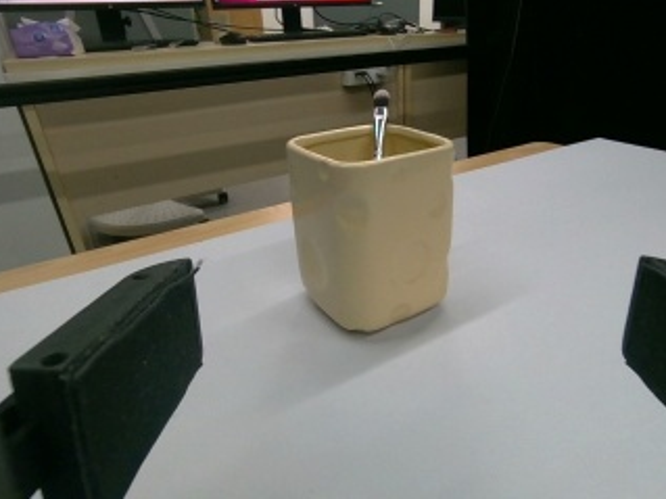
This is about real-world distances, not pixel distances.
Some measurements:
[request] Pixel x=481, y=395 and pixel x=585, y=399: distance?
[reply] It comes to 5.1cm.
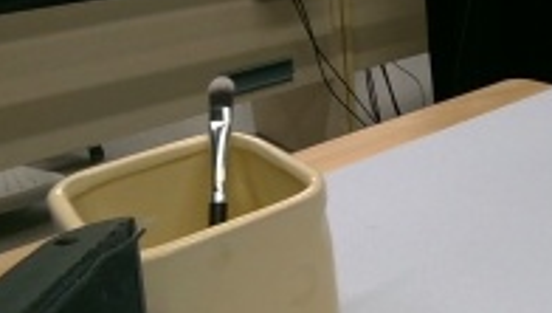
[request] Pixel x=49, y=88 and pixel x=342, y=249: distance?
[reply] It comes to 115.7cm.
